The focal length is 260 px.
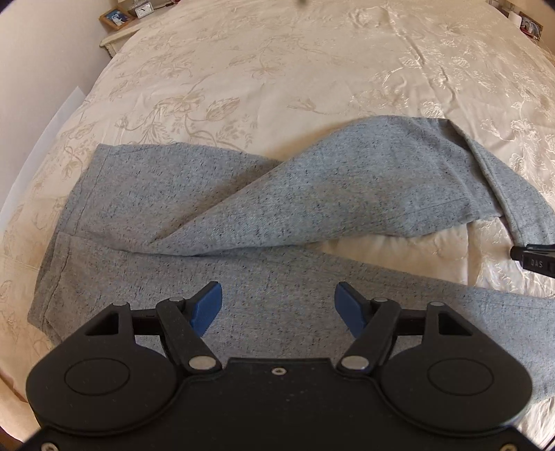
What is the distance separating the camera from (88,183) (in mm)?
337

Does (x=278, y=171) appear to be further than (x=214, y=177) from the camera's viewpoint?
No

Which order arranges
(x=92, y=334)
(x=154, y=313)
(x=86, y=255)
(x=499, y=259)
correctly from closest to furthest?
(x=92, y=334) → (x=154, y=313) → (x=499, y=259) → (x=86, y=255)

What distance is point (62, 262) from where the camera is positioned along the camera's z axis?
0.899 feet

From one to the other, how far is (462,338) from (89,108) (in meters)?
0.754

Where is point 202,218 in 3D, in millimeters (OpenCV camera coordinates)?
(-79, -8, 250)

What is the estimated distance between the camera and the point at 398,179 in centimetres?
27.2

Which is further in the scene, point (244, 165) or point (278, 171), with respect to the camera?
point (244, 165)

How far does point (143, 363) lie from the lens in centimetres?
5.4

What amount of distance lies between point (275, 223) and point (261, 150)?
12.8 centimetres

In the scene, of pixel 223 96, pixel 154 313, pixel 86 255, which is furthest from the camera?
pixel 223 96

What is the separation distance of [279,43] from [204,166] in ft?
1.197

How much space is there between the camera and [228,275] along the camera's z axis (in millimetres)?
250

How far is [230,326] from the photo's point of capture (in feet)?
0.771

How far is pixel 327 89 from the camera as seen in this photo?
369mm

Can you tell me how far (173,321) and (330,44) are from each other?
1.881 feet

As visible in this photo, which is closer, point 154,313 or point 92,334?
point 92,334

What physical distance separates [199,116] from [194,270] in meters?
0.255

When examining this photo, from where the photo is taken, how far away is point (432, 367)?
2.05 inches

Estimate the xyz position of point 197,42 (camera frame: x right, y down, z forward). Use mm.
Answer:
(-223, -483, 525)

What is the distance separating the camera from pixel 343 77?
1.252 ft

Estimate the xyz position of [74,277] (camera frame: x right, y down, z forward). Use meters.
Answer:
(-0.283, 0.070, 0.262)

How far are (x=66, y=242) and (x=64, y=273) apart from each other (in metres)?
0.051
